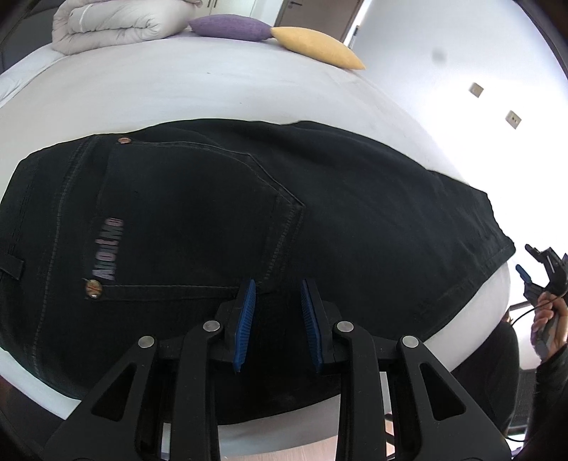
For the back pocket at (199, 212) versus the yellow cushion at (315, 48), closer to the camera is the back pocket.
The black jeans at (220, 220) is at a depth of 5.2 in.
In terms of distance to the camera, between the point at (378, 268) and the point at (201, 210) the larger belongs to the point at (378, 268).
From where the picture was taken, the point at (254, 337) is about 4.4 in away.
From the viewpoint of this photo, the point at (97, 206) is 4.2 in away.
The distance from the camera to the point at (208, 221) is 5.1 in.
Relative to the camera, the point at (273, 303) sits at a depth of 4.9 in.
